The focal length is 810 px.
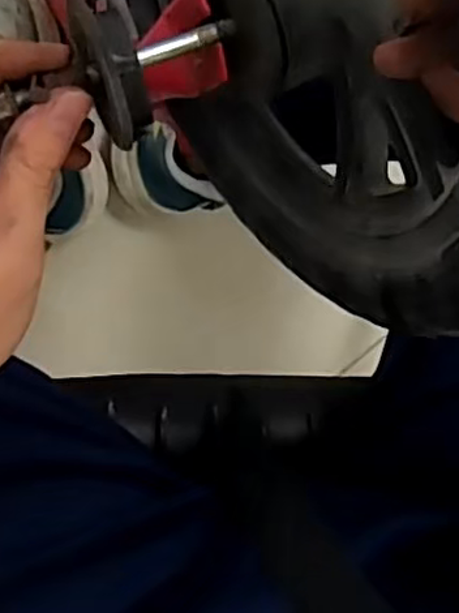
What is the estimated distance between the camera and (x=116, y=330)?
850 millimetres

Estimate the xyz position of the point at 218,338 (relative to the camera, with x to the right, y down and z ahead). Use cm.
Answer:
(-1.2, 2.9, 85.1)

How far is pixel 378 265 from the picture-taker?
30.9 cm

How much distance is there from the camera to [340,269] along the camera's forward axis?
0.330 m

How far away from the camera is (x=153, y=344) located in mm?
856

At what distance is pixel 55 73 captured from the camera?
0.848 ft

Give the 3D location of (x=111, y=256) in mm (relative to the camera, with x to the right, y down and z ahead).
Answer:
(-121, -53, 836)

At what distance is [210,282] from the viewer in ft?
2.765

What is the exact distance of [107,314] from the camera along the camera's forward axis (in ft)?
2.778

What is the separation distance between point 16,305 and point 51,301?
1.907 ft

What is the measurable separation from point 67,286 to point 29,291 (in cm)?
58.2

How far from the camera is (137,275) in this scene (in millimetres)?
843

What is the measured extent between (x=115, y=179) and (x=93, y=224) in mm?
68

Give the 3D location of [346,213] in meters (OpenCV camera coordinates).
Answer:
(0.047, -0.038, 0.326)

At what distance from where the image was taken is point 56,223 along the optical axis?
2.402 feet
